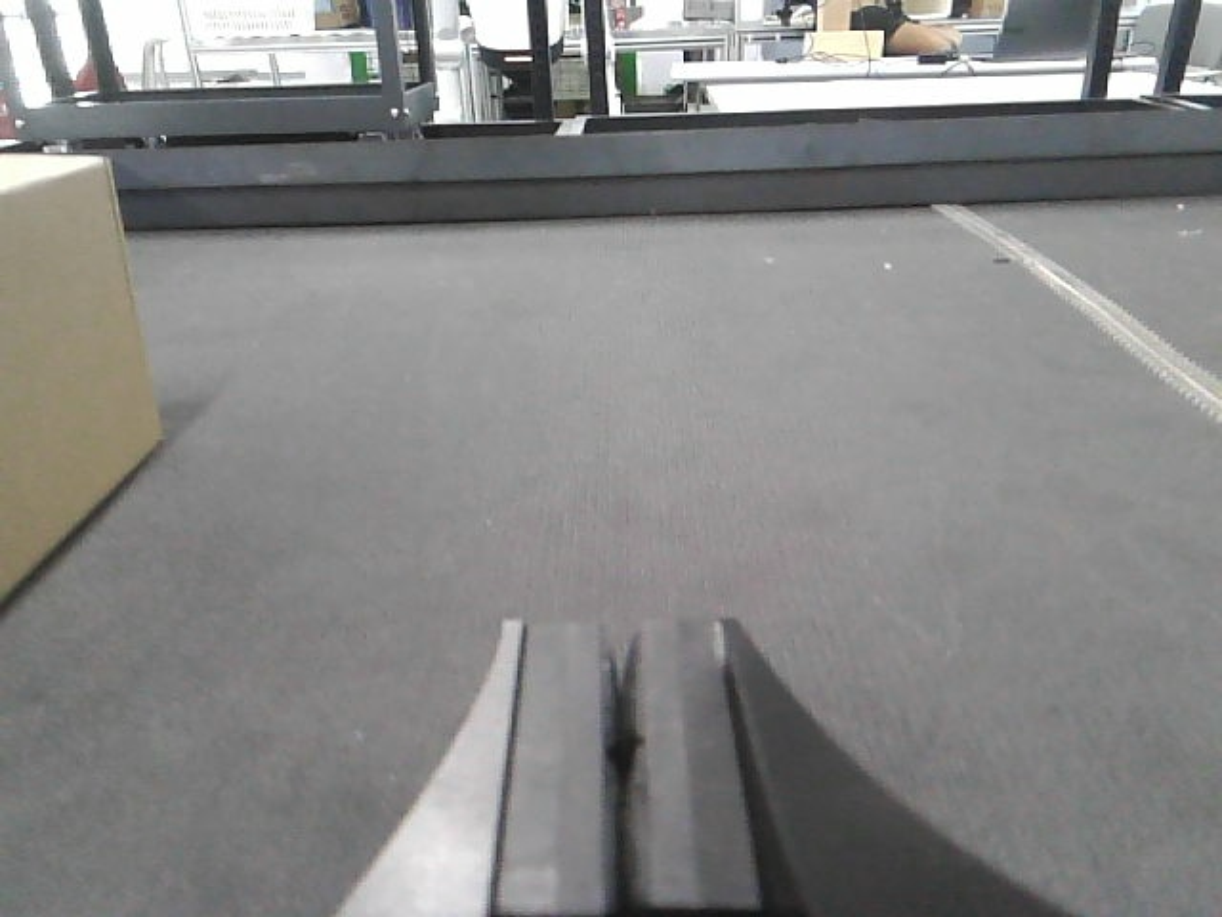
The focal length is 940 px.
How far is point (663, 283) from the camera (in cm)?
76.3
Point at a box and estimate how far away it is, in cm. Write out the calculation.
Position in the image: (67, 354)
Edge pixels: (81, 157), (81, 524)
Span in the image = 524 - 157 = 367 px
True span ≈ 16.8 cm
Distance from the camera = focal length × true span / span in the image = 940 × 16.8 / 367 = 43.0 cm
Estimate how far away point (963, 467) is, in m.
0.46
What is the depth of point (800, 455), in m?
0.47
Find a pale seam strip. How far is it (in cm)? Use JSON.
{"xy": [1108, 318], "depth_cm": 63.1}
